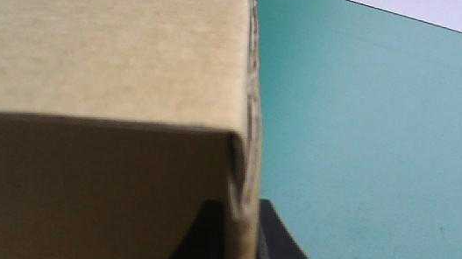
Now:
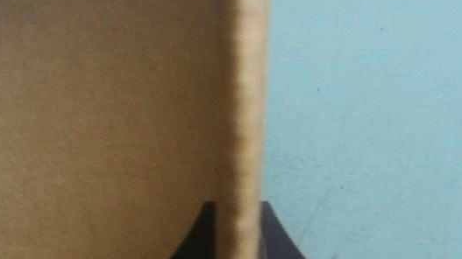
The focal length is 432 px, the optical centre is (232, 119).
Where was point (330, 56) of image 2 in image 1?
[454, 152]
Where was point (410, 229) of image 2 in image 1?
out of view
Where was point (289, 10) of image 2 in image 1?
[397, 90]
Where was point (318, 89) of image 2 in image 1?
[438, 192]
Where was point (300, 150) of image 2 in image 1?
out of view
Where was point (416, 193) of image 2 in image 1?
out of view
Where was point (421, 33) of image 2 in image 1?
out of view
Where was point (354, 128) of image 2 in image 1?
out of view
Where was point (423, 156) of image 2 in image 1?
out of view
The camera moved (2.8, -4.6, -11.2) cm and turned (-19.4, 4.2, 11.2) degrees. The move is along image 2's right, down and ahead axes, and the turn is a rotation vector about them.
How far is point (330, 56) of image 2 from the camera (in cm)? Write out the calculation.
In image 1: (454, 152)
Lens distortion: small
Corrected for the turn = (454, 152) rotated by (19.4, -4.2, -11.2) degrees = (413, -37)
Shift in y = -37 - 56 = -93 px
Pixels from centre = -37 - 119 = -156 px
Depth = (focal length · move down - pixels from centre · move ahead) / shift = (432 · (-4.6) - (-156) · (-11.2)) / (-93) = (-1987.2 - 1747.2) / (-93) = -3734.4 / (-93) = 40.2 cm
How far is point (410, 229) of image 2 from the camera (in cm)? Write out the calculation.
In image 1: out of view, so can't triangulate
Depth by eye ≈ 35.6 cm
